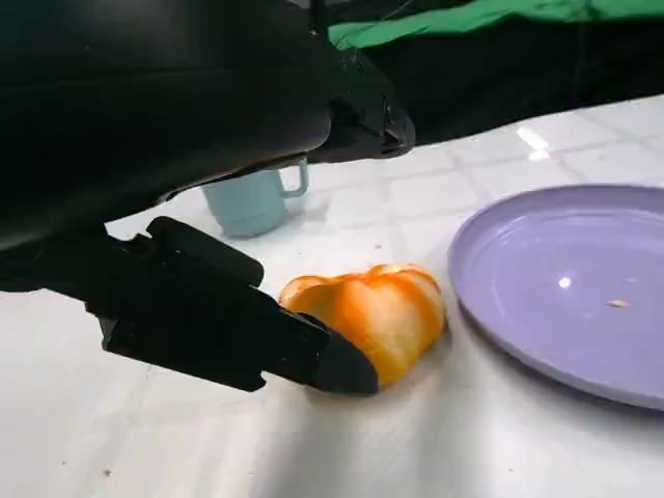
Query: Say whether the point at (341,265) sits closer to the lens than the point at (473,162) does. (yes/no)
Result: yes
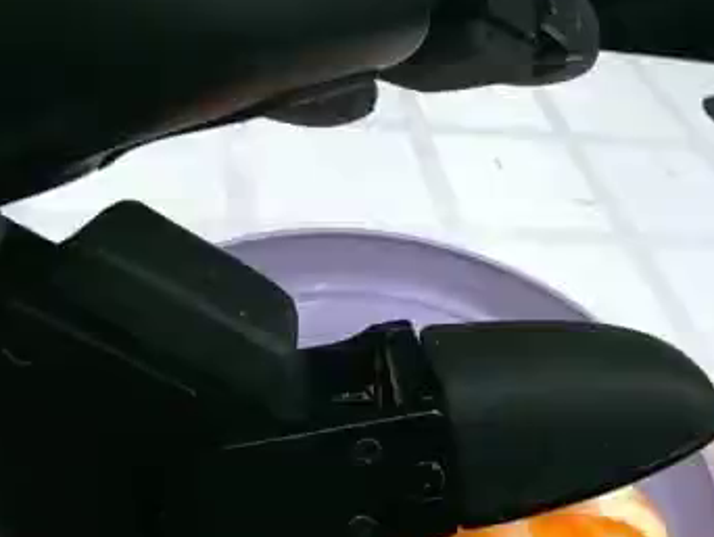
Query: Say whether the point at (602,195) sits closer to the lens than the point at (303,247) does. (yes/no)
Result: no
